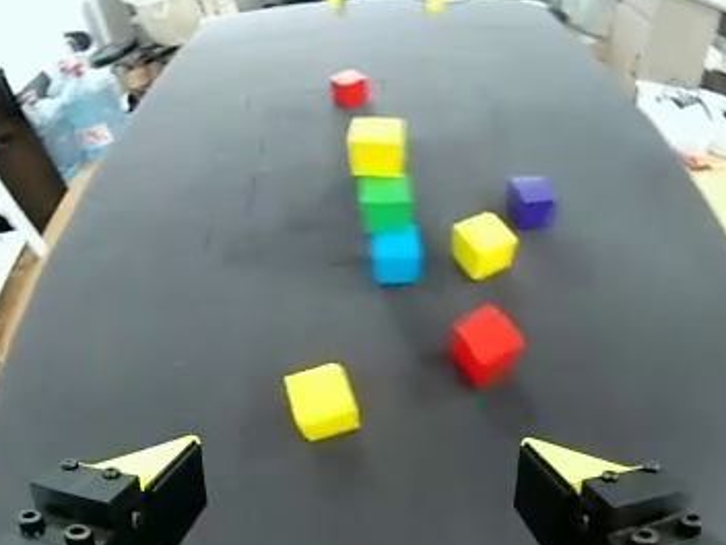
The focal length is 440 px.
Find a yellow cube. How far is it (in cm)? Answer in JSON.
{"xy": [322, 403], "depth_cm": 22.6}
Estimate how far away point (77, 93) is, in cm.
159.0
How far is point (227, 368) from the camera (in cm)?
27.4
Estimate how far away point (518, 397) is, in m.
0.248
